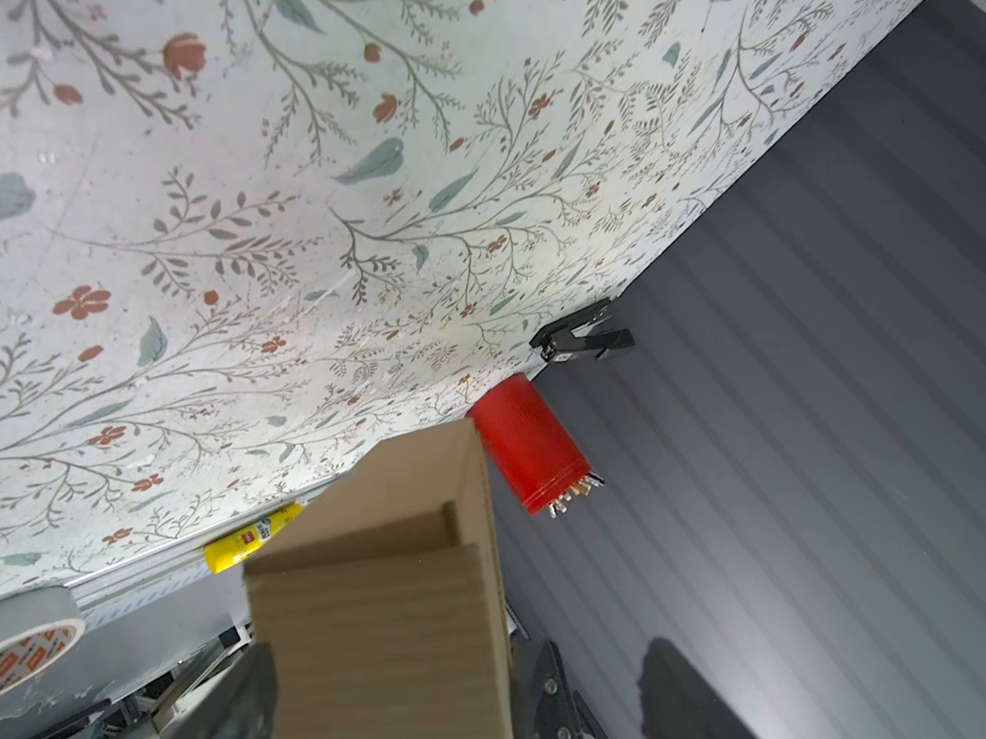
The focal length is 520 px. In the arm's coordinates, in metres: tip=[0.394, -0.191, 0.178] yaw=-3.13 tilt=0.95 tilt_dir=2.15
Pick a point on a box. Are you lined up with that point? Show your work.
Box: at (376, 584)
Spot straight below the gripper: (97, 103)
Gap right in the picture: about -0.005 m (measured in the arm's xy plane; from this camera angle, the point appears right of the landing spot)
Gap up in the picture: about -0.012 m
Picture right, in the arm's axes = (cos(yaw), sin(yaw)) = (cos(-3.13), sin(-3.13)) = (-1.000, -0.012)
Picture up, in the arm's axes = (-sin(yaw), cos(yaw)) = (0.012, -1.000)
Move = gap right * picture right + gap up * picture up = -0.005 * (-1.000, -0.012) + (-0.012) * (0.012, -1.000) = (0.005, 0.012) m
Target = tip + move = (0.394, -0.191) + (0.005, 0.012) = (0.399, -0.179) m
Distance to move = sqrt(0.005^2 + 0.012^2) = 0.013 m
Lined up (within 0.02 m)? 0.013 < 0.02, so yes
